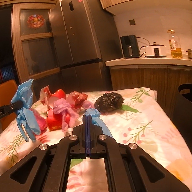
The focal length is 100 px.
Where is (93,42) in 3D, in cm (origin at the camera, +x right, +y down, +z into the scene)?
(-1.9, -52.0, 83.5)

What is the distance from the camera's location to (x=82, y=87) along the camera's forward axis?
119.6 centimetres

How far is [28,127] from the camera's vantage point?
165 mm

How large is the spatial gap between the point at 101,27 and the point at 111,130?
106.9 centimetres

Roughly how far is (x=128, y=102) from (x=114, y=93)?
10.9 centimetres

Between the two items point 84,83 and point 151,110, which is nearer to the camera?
point 151,110

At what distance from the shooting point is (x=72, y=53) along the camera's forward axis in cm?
104.0

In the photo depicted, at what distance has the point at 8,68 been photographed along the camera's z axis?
2.788 metres

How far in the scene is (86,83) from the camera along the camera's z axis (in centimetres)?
111.8

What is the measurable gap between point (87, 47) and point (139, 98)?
2.439 feet

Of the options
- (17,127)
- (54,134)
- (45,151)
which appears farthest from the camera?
(17,127)

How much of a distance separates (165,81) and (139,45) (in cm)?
71.7

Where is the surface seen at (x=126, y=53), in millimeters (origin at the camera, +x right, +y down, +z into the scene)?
(384, -528, 1082)

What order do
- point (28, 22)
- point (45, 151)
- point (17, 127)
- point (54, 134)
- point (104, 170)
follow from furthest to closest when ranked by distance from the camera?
point (28, 22)
point (17, 127)
point (54, 134)
point (104, 170)
point (45, 151)

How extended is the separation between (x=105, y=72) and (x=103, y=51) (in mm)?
229

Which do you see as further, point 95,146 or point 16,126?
point 16,126

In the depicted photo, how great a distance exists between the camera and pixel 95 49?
0.859 metres

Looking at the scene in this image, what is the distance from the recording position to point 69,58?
110.4 centimetres

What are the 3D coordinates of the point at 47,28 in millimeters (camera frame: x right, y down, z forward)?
(-735, -1062, 1095)

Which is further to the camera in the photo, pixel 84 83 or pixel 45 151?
pixel 84 83

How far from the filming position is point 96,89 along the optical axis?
3.500ft

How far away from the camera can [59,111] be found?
27.3 cm

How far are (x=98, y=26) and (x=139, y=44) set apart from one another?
2.135 ft
